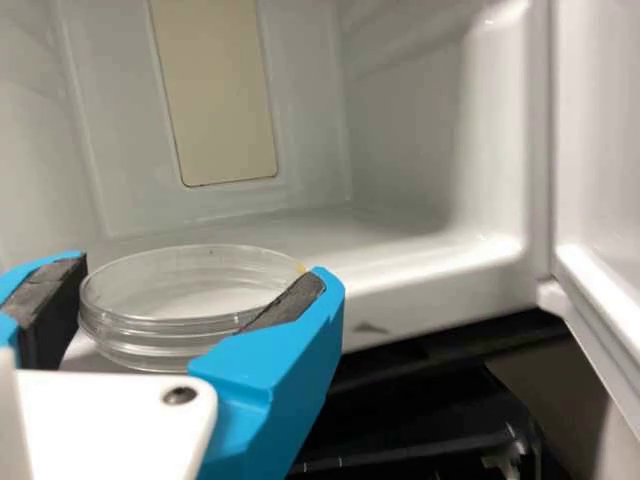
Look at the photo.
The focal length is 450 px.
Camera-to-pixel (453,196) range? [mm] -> 316
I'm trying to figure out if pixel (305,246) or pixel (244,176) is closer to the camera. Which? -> pixel (305,246)
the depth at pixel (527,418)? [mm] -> 232
